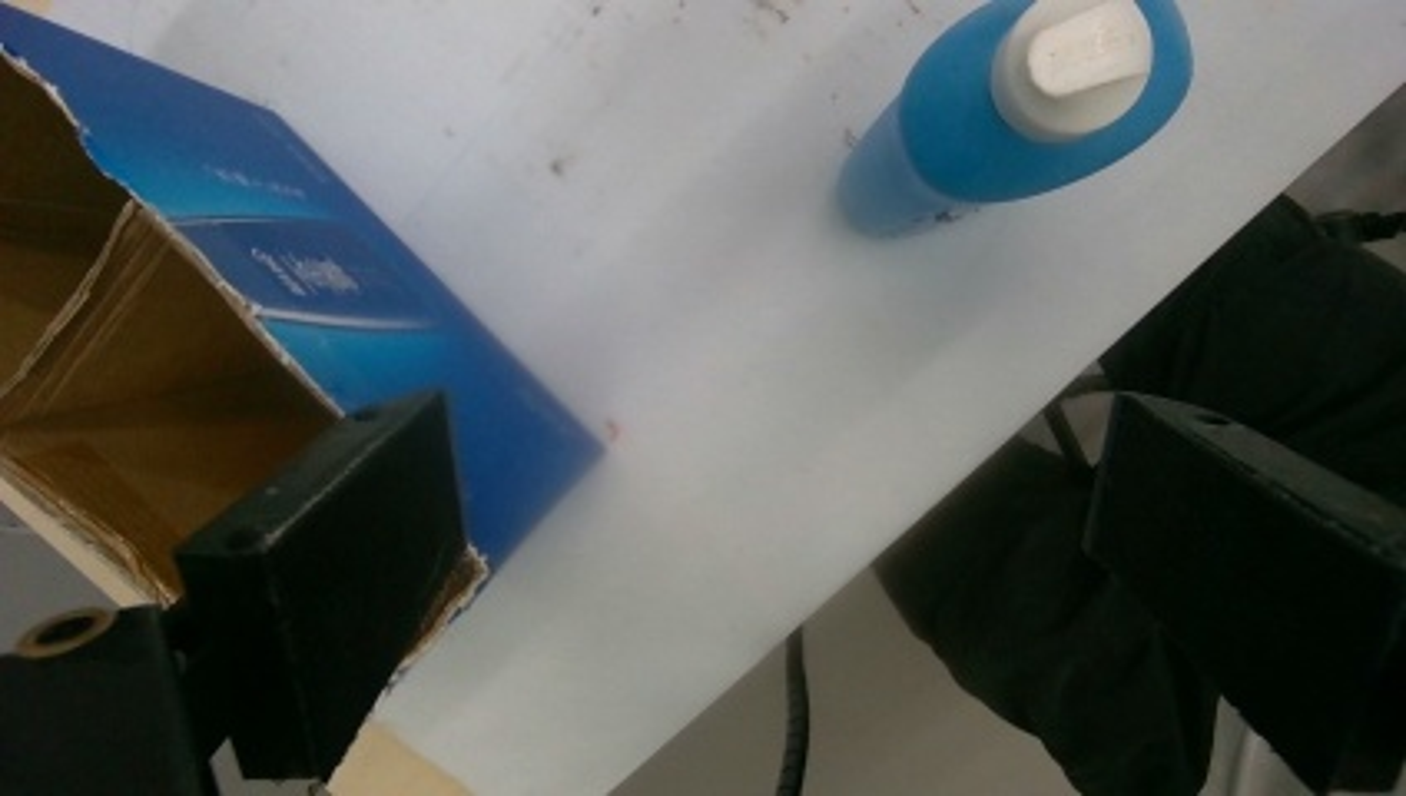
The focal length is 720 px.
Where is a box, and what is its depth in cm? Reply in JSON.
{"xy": [230, 286], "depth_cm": 21.9}
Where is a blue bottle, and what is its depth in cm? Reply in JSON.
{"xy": [1046, 84], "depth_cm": 15.9}
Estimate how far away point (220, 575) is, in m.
0.061
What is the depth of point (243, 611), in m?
0.063
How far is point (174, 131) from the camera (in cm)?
26.4
